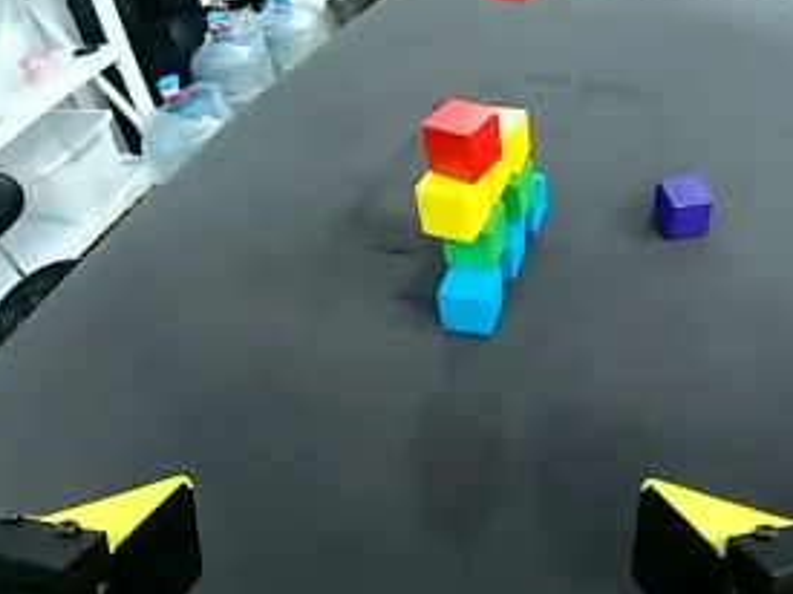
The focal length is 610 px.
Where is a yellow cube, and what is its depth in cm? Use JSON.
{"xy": [454, 209], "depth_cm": 31.5}
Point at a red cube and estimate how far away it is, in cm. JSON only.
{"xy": [459, 131], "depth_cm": 30.2}
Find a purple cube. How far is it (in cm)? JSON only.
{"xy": [684, 197], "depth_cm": 37.2}
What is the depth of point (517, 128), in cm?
35.3
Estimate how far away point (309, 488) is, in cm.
29.9
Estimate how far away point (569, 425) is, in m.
0.30
